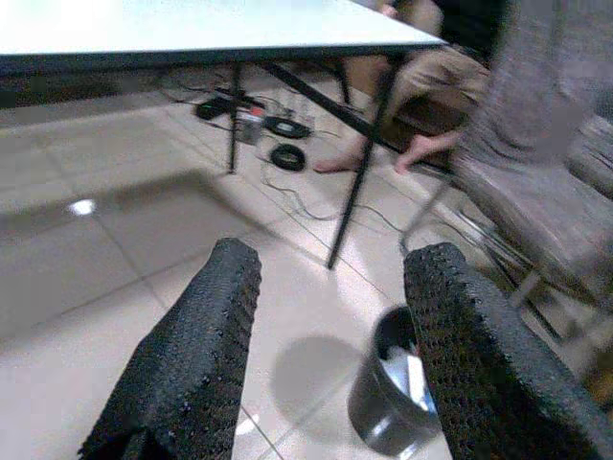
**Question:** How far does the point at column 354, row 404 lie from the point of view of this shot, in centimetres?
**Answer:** Estimated at 84.4 cm.

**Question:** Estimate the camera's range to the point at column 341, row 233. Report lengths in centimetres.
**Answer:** Its depth is about 111.2 cm.

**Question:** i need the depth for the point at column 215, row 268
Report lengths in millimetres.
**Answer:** It's roughly 84 mm from the lens.

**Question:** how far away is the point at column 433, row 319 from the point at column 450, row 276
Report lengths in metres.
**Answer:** I get 0.010 m.

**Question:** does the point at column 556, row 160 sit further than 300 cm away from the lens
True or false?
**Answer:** false

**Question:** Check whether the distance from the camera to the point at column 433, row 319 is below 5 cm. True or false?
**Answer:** false

